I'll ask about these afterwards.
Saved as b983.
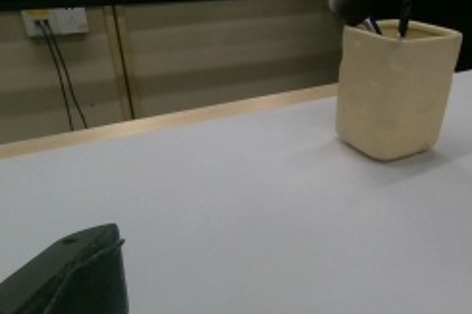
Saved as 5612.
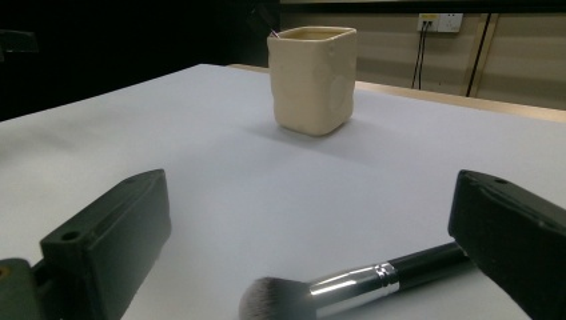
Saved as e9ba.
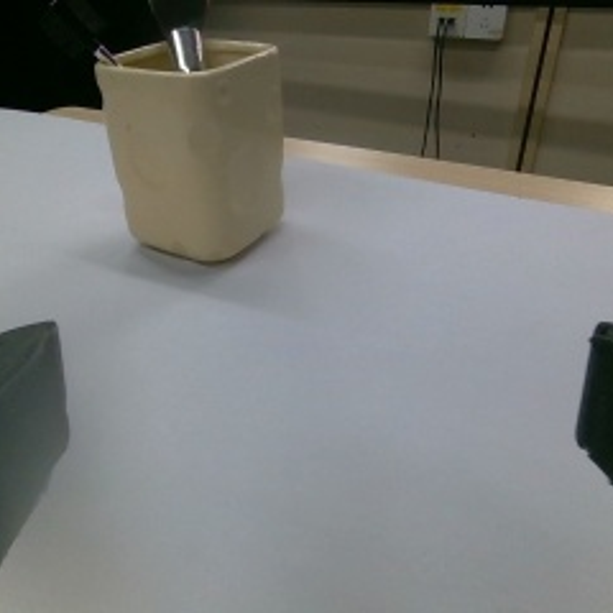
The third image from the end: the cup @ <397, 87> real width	9.9 cm
